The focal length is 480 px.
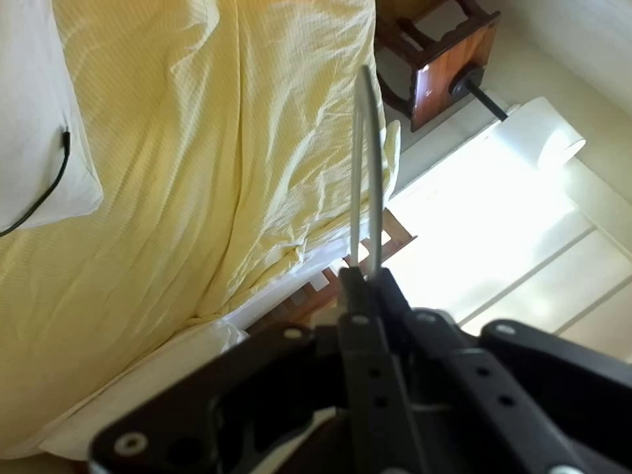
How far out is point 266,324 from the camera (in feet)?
6.418

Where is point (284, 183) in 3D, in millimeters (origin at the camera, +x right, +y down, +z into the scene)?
(-79, -131, 1178)

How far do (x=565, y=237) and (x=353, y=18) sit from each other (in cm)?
163.5

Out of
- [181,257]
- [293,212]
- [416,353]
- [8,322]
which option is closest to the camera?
[416,353]

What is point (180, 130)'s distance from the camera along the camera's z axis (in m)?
0.830

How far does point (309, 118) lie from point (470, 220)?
1409 millimetres

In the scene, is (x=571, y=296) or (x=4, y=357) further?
(x=571, y=296)

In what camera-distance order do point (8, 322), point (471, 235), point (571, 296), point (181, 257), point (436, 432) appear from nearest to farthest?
point (436, 432)
point (8, 322)
point (181, 257)
point (571, 296)
point (471, 235)

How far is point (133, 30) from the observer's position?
0.638 meters

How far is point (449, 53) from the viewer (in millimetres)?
1917

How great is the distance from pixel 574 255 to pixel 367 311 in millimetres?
2235

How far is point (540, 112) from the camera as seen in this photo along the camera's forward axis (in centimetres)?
196.9

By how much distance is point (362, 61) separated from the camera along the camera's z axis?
103.0cm

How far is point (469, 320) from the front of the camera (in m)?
2.090

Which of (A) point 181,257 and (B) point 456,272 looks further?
(B) point 456,272

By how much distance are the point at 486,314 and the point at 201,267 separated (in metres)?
1.312

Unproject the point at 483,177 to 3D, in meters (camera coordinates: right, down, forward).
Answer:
(0.770, -0.275, 2.296)

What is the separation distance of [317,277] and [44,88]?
154.9cm

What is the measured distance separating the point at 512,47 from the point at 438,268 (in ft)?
3.902

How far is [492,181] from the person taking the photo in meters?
2.286

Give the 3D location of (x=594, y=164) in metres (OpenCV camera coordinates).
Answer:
(1.228, -0.319, 2.235)

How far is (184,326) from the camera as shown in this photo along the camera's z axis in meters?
1.552

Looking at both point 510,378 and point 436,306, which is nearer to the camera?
point 510,378
